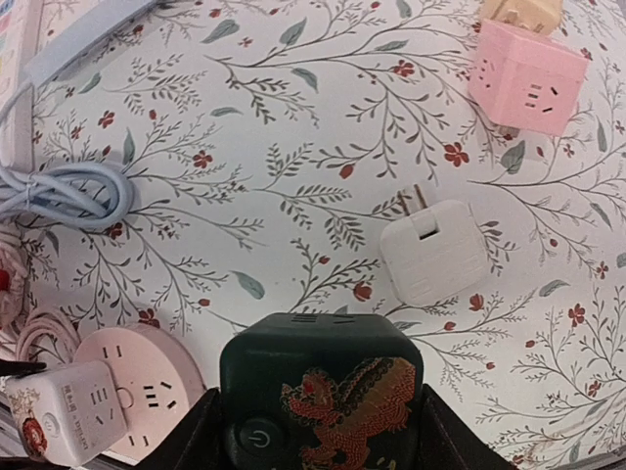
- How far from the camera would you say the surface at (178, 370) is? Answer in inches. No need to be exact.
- Roughly 7 inches from the viewpoint.
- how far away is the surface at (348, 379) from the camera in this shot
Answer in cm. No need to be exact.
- It's 8 centimetres away.
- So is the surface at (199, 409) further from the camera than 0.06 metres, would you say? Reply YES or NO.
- YES.
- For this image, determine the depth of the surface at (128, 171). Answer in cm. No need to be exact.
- 23 centimetres or so.
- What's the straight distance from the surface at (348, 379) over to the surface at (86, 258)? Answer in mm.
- approx 240 millimetres
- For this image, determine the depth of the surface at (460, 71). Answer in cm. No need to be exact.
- I'd estimate 22 centimetres.
